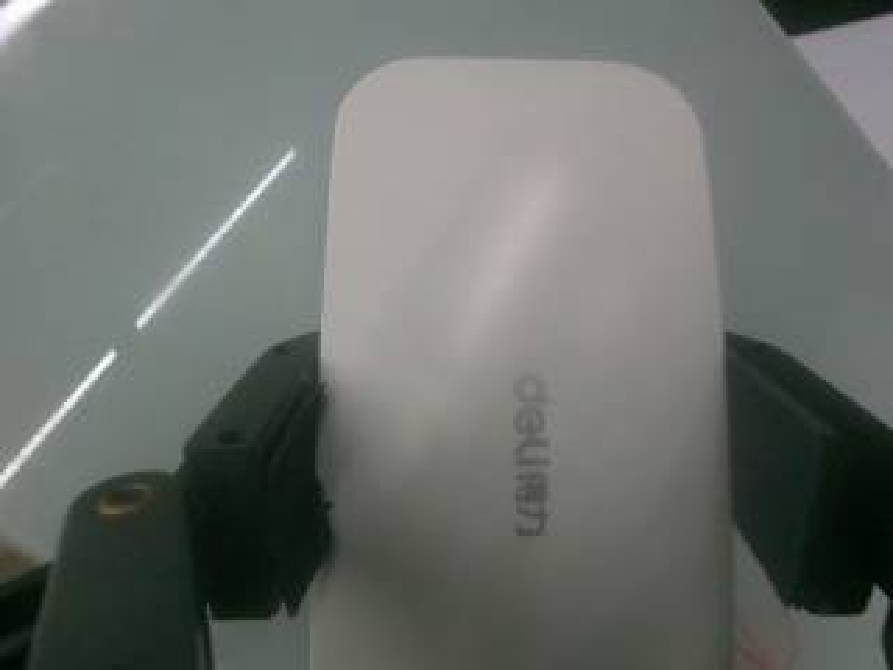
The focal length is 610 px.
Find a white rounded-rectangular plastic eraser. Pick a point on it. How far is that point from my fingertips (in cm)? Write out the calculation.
Where the fingertips would meet: pixel (509, 375), depth ~ 11.4 cm
White rounded-rectangular plastic eraser: pixel (526, 467), depth ~ 8.5 cm
Forward = object depth - fingertip depth = 8.5 - 11.4 = -2.9 cm
Right of the fingertips ~ 0.0 cm
Down from the fingertips ~ 1.1 cm
Distance = sqrt(forward**2 + right**2 + down**2) = sqrt((-2.9)**2 + 0.0**2 + 1.1**2) = 3.1 cm
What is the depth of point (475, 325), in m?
0.087
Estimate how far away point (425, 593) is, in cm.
8.3
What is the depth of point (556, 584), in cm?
8.2
